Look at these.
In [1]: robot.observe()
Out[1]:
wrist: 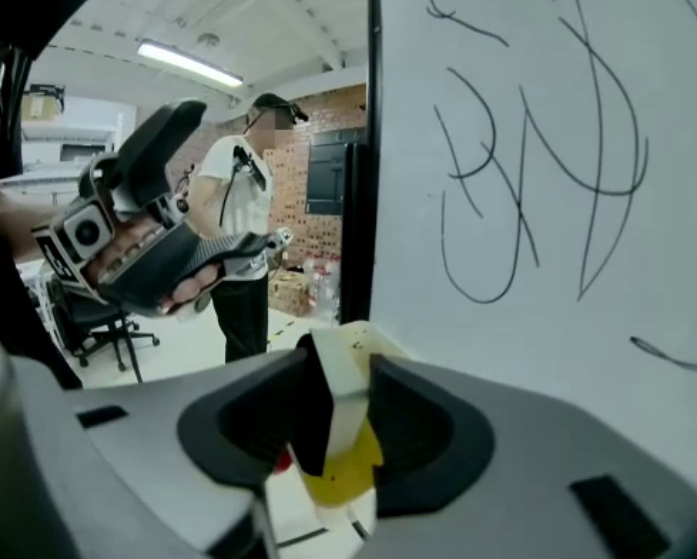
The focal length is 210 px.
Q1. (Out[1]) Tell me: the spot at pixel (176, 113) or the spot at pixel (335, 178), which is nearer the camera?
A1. spot at pixel (176, 113)

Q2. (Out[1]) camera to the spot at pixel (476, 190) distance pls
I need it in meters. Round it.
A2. 0.1

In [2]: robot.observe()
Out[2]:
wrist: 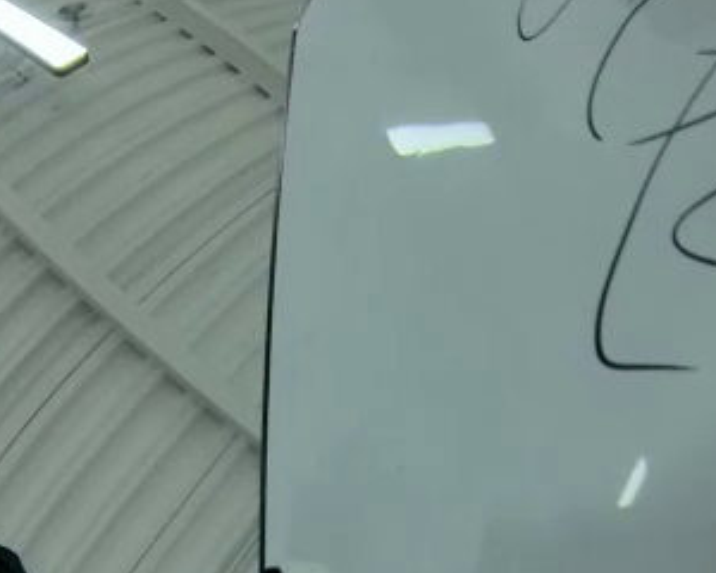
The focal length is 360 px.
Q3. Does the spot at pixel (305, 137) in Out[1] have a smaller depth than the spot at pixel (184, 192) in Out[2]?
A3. no

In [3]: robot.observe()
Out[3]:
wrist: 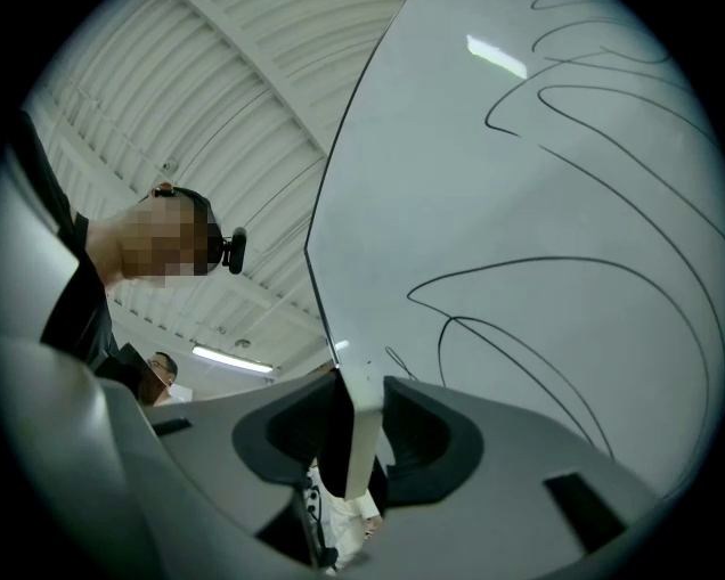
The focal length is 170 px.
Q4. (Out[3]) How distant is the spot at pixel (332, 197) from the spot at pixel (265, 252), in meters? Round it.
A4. 1.6

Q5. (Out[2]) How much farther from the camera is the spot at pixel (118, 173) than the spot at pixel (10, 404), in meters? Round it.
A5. 0.6

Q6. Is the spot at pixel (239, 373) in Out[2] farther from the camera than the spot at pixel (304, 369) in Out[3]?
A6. no

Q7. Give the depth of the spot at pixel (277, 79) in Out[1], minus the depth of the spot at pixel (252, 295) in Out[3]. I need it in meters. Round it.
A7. 0.4

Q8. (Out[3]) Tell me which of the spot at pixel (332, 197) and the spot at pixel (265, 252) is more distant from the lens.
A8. spot at pixel (265, 252)

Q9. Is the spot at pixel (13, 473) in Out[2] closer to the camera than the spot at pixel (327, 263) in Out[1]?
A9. yes

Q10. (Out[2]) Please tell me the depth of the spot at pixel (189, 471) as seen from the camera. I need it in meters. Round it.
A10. 1.3

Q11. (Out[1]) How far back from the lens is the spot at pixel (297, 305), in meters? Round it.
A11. 2.2

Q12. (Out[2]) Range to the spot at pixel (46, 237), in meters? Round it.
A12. 1.3

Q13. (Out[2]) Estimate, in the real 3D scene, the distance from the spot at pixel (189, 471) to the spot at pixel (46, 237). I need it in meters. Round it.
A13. 1.2

